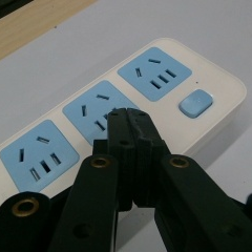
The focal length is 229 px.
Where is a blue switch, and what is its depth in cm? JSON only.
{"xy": [197, 102], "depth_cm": 12.5}
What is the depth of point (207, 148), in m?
0.14
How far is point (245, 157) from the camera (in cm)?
13.9
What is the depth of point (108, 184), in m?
0.07
